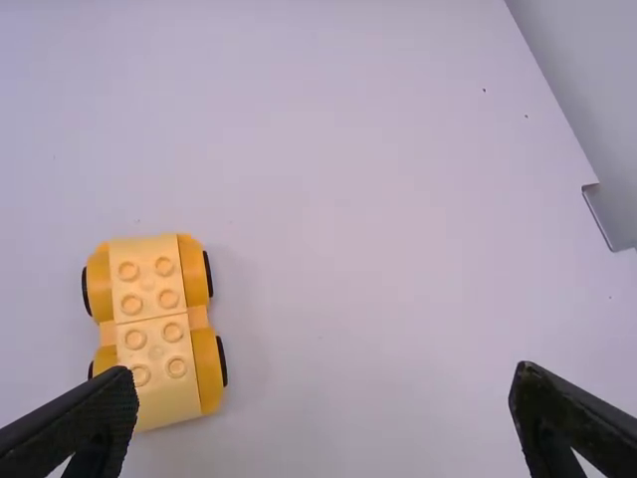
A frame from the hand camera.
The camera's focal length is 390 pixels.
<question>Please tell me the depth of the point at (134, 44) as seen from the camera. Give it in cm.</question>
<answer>I'd say 27.1 centimetres.</answer>
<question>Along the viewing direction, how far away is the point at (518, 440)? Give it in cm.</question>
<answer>Depth: 25.0 centimetres.</answer>
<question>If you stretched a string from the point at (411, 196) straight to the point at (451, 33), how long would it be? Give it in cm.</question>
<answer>Just about 20.0 centimetres.</answer>
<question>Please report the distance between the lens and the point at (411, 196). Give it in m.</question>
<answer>Roughly 0.293 metres.</answer>
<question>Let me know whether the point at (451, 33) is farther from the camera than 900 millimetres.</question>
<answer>No</answer>
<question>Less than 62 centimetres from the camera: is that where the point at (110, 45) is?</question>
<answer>Yes</answer>
